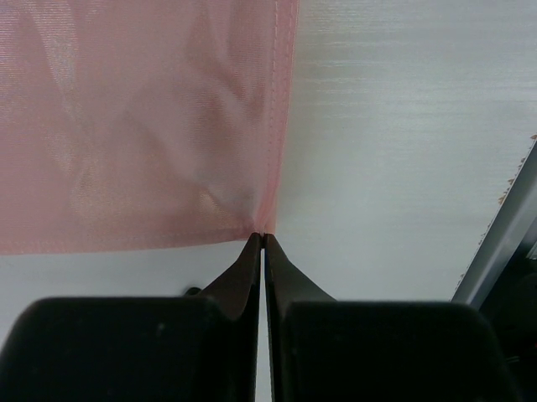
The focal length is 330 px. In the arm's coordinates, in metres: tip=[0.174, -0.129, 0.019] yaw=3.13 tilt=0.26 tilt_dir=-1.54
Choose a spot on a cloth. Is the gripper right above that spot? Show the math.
Cloth: at (134, 126)
Spot straight below the gripper: (262, 232)
Error right in the image ≈ -0.048 m
Error up in the image ≈ 0.052 m
Image right, in the arm's axes = (cos(yaw), sin(yaw)) = (cos(3.13), sin(3.13)) = (-1.000, 0.012)
Image up, in the arm's axes = (-sin(yaw), cos(yaw)) = (-0.012, -1.000)
Move = error right * image right + error up * image up = -0.048 * (-1.000, 0.012) + 0.052 * (-0.012, -1.000) = (0.047, -0.053) m
Goal = tip + move = (0.174, -0.129) + (0.047, -0.053) = (0.221, -0.182) m
Length of the move = sqrt(0.047^2 + (-0.053)^2) = 0.071 m
Lined up (within 0.02 m)? 0.071 >= 0.02, so no
